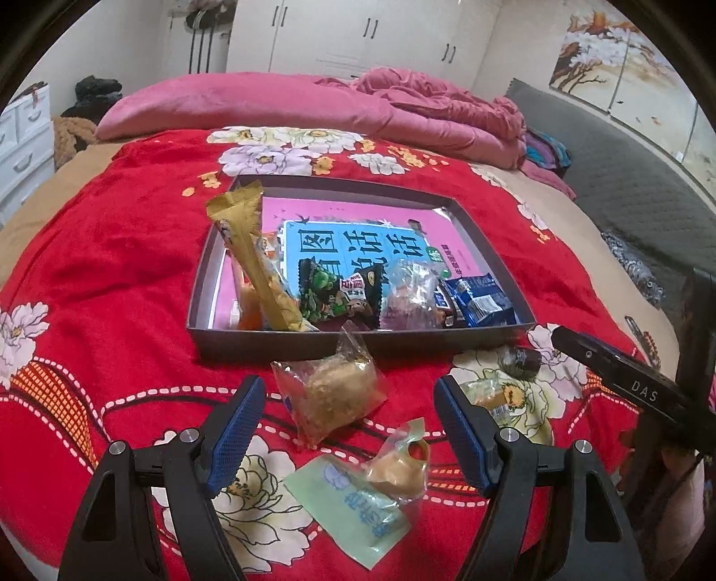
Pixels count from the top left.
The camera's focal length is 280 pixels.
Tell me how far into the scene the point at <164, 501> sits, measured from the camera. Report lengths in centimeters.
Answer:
9.6 cm.
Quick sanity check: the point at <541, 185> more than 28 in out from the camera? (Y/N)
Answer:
Y.
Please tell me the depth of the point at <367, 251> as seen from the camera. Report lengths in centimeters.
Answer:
About 28.3 cm.
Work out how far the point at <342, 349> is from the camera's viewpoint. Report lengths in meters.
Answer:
Its depth is about 0.170 m.
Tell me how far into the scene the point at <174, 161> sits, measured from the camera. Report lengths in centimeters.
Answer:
The camera is 33.7 cm from the point at <174, 161>.
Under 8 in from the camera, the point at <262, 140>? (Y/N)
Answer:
N.
